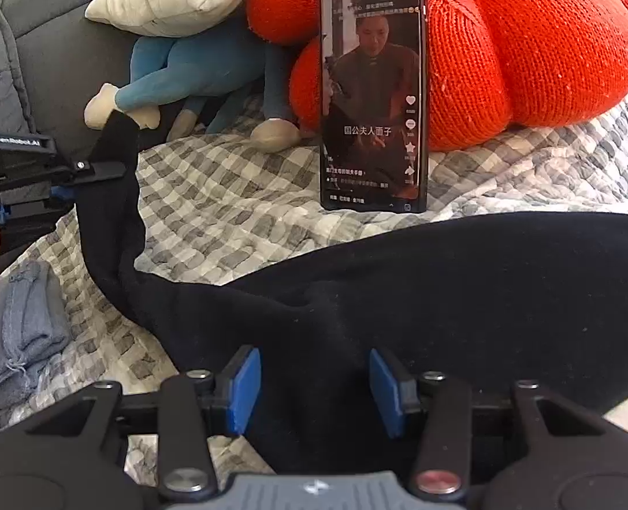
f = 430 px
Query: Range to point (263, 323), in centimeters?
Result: 18.0 cm
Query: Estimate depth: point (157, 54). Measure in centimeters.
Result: 49.4 cm
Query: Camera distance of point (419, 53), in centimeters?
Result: 22.4 cm
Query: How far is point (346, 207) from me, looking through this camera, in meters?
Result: 0.283 m
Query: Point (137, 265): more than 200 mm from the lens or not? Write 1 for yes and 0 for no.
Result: 1
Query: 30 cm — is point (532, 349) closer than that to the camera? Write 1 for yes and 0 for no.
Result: 1
